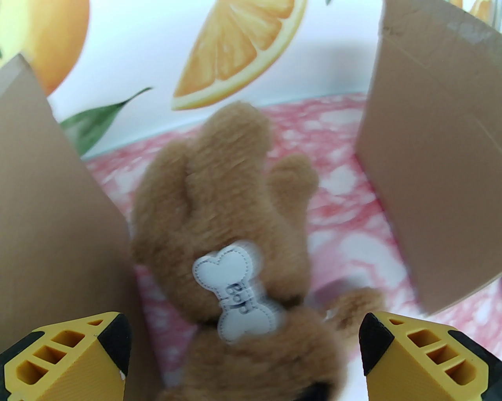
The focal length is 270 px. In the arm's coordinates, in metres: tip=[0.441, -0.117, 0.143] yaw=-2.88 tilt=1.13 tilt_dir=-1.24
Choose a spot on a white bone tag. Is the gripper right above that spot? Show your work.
White bone tag: pixel (237, 288)
Going straight down, the gripper lands at: (242, 336)
Gap right in the image ≈ -0.001 m
Gap up in the image ≈ 0.025 m
Image right, in the arm's axes = (cos(yaw), sin(yaw)) = (cos(-2.88), sin(-2.88)) = (-0.966, -0.259)
Image up, in the arm's axes = (-sin(yaw), cos(yaw)) = (0.259, -0.966)
Move = gap right × image right + gap up × image up = -0.001 × (-0.966, -0.259) + 0.025 × (0.259, -0.966) = (0.007, -0.024) m
Goal = tip + move = (0.441, -0.117) + (0.007, -0.024) = (0.448, -0.141) m
Distance to move = √(0.007² + (-0.024)²) = 0.025 m
Lined up (within 0.02 m)? 0.025 ≥ 0.02, so no
